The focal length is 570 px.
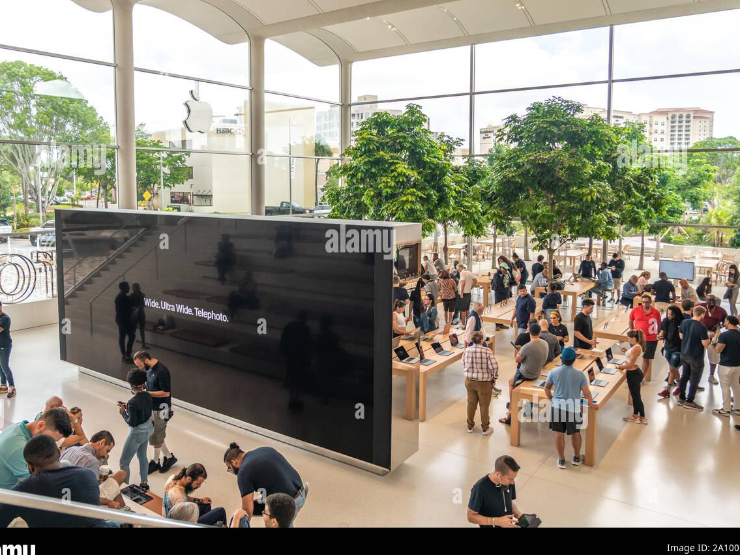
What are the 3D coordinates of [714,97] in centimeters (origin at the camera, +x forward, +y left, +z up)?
(1523, -918, 479)

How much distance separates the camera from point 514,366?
35.9 ft

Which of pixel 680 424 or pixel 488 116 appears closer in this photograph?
pixel 680 424

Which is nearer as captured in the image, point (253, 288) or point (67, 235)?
point (253, 288)

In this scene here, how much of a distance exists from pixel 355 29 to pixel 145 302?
1418cm

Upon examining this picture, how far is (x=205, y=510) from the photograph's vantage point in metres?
4.95

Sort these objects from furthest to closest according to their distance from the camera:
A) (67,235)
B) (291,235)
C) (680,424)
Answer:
(67,235), (680,424), (291,235)

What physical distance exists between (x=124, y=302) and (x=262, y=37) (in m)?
11.4

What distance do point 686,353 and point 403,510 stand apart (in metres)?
5.53

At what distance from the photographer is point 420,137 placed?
13.6m

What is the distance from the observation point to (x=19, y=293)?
13.1 m

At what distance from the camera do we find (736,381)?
8600mm

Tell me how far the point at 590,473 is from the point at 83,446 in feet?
18.6

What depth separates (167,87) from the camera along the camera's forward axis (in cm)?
1518

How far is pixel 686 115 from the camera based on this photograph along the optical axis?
15587mm

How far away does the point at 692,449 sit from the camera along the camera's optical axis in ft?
24.8

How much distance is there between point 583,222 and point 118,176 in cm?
1118

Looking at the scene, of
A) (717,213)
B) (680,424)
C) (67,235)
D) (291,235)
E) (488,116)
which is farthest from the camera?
(488,116)

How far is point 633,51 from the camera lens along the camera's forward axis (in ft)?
52.9

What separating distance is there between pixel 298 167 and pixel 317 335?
44.8 ft

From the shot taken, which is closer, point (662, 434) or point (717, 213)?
point (662, 434)

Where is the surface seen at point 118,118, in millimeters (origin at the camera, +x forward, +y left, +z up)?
(13817, 6192, 3913)

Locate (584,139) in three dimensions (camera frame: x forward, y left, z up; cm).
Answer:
(1238, -466, 300)
